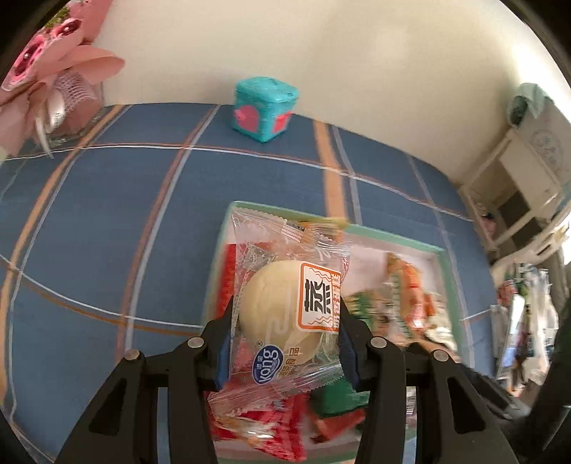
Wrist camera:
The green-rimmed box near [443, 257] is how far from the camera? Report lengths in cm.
25.9
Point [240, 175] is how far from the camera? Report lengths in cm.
26.3
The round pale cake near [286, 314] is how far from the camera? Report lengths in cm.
8.8
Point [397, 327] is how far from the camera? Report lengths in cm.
16.2
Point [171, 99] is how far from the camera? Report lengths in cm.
32.8
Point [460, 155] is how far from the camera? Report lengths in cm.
43.1
